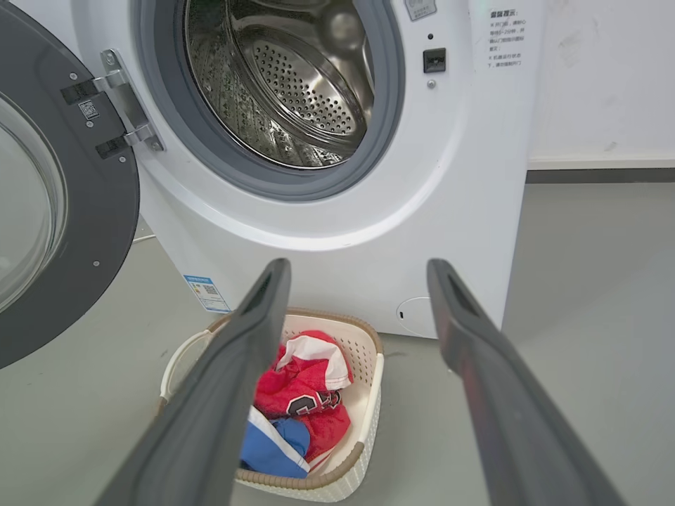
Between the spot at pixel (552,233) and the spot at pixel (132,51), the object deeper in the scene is the spot at pixel (552,233).
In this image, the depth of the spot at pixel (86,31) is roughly 0.43 m.
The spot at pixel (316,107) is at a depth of 0.79 m.
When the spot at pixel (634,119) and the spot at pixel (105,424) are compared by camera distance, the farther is the spot at pixel (634,119).
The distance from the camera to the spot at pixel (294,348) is 0.58 m.
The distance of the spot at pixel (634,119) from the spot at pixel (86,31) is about 1.10 m.
